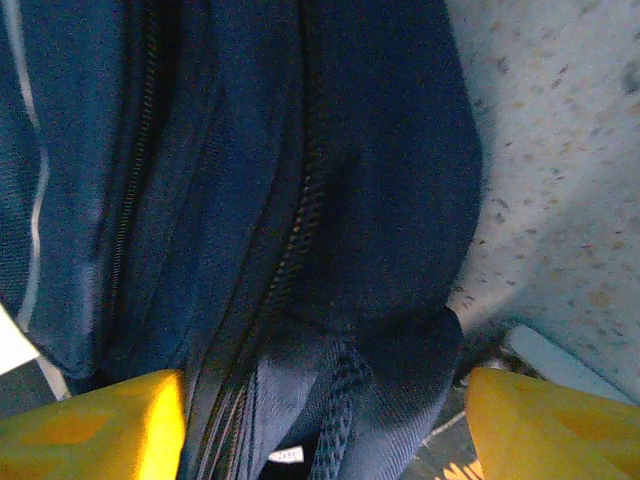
Prompt: When the gripper slides sideways to push the zipper near column 150, row 29, which side of the gripper trails, left or right, from the camera's view?
Response: Right

Prompt: Which half of a mirrored copy of this photo contains the part of the bag near column 143, row 185, left or right?
Response: Right

Prompt: Pushing the zipper near column 150, row 29 rightward: does that bring it nearer the image centre?
Response: Yes

